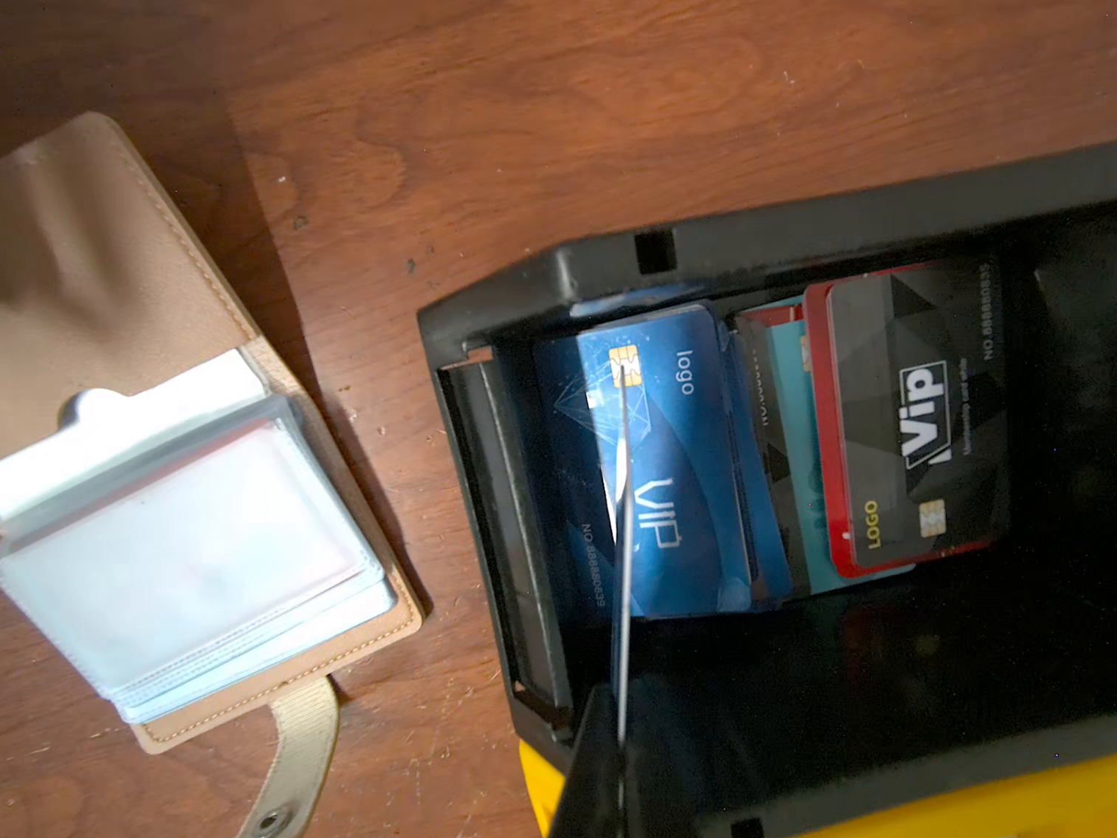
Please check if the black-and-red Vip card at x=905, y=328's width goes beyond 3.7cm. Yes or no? yes
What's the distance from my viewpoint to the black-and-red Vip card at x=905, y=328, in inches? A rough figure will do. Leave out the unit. 6
